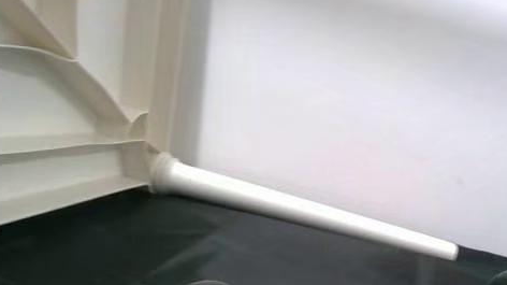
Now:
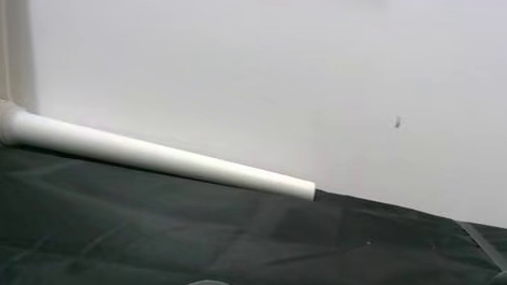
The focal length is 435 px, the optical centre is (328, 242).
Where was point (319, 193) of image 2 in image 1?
[464, 251]
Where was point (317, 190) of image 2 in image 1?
[462, 249]
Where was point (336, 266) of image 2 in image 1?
out of view
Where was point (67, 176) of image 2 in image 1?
[227, 231]
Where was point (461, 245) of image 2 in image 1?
out of view
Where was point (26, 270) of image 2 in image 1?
out of view
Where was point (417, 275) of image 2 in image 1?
out of view
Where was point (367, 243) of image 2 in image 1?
out of view
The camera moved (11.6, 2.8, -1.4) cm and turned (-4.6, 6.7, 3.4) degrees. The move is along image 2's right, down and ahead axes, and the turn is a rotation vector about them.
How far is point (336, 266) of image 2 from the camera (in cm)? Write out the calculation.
In image 1: out of view, so can't triangulate
Estimated depth ≈ 39.6 cm
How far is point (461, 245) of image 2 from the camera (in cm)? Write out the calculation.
In image 1: out of view, so can't triangulate
Estimated depth ≈ 53.7 cm
